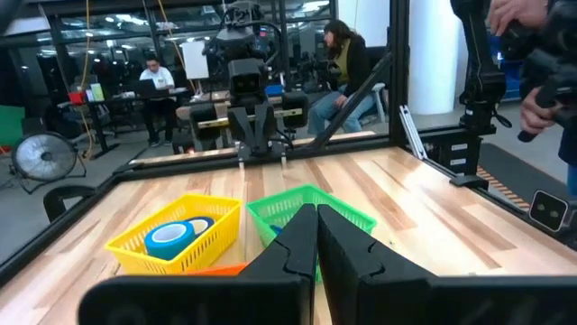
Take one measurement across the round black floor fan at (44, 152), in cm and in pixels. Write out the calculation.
True size: about 54.9 cm
Edges: (38, 132), (53, 181)
Size in the image = sqrt((53 - 38)^2 + (181 - 132)^2) = 51 px
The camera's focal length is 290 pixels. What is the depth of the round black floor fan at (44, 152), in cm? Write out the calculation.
Distance from the camera = focal length * true size / size in the image = 290 * 54.9 / 51 = 312.2 cm
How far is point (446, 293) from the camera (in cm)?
3.5
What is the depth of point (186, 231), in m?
0.375
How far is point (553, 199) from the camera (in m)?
0.366
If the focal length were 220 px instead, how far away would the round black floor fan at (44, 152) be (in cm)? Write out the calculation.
Distance from the camera = focal length * true size / size in the image = 220 * 54.9 / 51 = 236.8 cm
